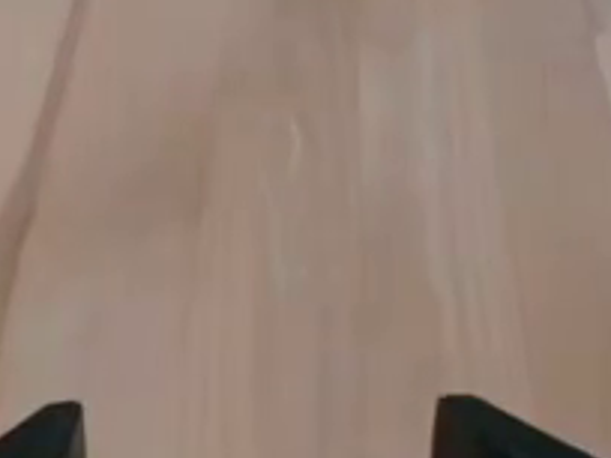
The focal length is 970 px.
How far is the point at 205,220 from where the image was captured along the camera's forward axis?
27.3 centimetres

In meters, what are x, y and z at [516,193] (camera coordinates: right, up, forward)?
(0.065, 0.011, 0.319)

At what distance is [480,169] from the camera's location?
0.322 m

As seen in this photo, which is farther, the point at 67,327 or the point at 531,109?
the point at 531,109

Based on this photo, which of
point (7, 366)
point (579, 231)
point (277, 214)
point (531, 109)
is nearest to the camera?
point (7, 366)

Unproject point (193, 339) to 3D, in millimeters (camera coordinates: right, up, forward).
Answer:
(-29, -28, 246)

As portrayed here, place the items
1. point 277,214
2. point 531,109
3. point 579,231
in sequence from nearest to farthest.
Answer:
1. point 277,214
2. point 579,231
3. point 531,109

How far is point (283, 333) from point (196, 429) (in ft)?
0.126

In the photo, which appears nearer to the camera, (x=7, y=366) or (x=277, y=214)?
(x=7, y=366)

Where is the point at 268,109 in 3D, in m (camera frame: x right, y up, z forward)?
(-0.013, 0.038, 0.310)

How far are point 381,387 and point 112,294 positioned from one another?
2.91 inches

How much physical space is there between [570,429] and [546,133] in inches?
4.59

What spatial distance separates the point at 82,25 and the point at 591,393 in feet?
0.621

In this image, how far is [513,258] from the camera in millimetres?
300

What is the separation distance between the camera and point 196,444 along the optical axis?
227 millimetres

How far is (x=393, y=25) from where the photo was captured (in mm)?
359

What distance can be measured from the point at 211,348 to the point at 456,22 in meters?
0.182

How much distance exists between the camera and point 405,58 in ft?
1.141

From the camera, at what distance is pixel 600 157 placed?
344 millimetres

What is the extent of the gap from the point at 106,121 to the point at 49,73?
25 millimetres

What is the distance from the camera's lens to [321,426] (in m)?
0.242

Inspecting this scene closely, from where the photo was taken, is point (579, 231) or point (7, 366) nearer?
point (7, 366)

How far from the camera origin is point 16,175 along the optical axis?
0.262 metres
